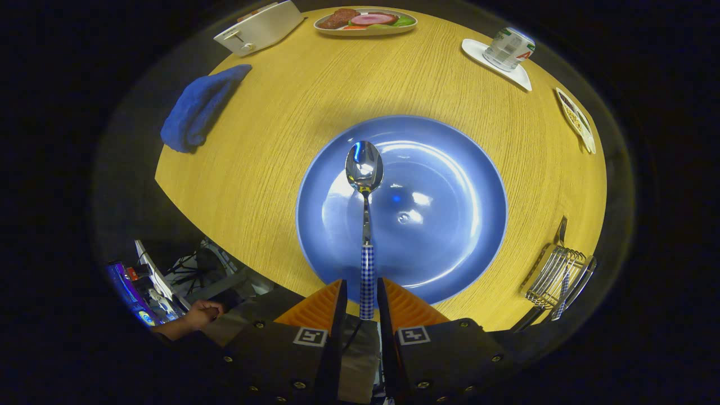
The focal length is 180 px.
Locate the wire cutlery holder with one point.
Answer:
[554,278]

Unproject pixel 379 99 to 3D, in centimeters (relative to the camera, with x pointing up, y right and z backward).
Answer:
(14.6, 1.7, -17.6)

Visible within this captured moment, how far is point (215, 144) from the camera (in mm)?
201

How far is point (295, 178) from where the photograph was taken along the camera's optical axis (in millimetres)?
190

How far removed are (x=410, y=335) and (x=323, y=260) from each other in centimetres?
12.3

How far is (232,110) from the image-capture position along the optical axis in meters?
0.194

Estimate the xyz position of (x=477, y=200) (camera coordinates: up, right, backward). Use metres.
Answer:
(0.011, 0.115, -0.164)

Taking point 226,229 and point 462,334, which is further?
point 226,229

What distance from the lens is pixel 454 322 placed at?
0.220ft

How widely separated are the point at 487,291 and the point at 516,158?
0.198 m

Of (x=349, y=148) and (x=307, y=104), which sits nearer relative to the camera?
(x=349, y=148)

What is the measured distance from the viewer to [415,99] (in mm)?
172

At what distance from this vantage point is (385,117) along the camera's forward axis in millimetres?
145

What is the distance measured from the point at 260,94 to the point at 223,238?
0.818 ft

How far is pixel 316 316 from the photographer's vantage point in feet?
0.283

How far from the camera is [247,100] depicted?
0.627 feet

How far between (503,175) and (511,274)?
0.485 feet

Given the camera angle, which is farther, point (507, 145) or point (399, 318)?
point (507, 145)
